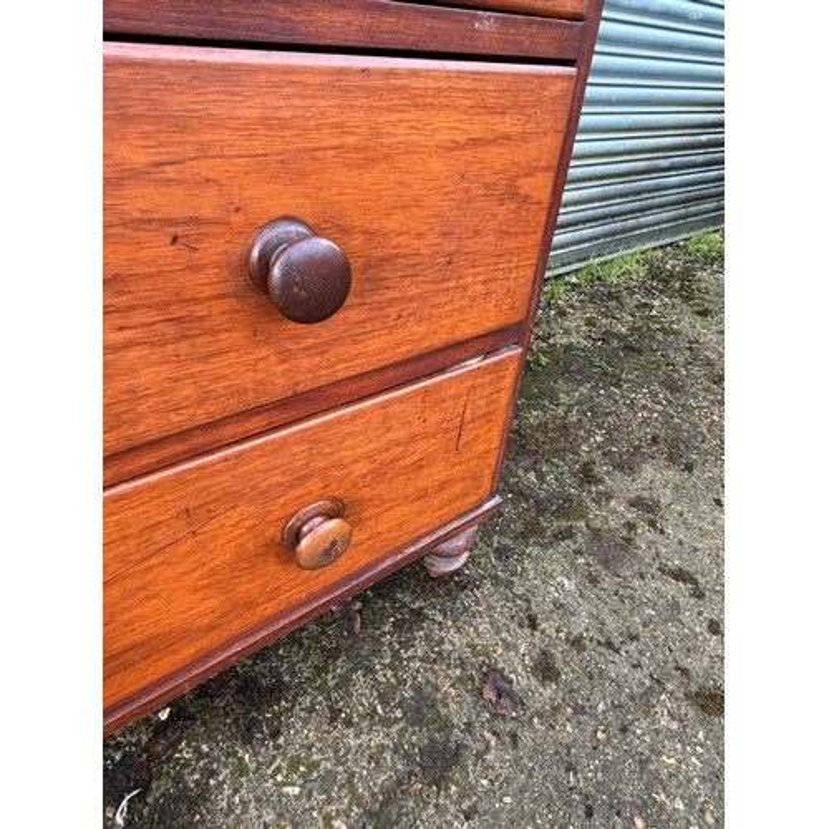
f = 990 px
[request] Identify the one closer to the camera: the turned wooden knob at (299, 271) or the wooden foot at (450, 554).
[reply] Going with the turned wooden knob.
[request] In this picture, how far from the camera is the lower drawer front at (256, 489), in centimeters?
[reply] That's 81.8 cm.
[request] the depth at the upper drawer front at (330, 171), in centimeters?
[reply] 70.1 cm.
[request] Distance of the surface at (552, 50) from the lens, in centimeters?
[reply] 78.6 cm, roughly.
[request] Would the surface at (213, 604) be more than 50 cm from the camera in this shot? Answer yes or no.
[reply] Yes
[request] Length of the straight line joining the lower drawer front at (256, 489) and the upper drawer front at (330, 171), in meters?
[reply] 0.271 m or so.
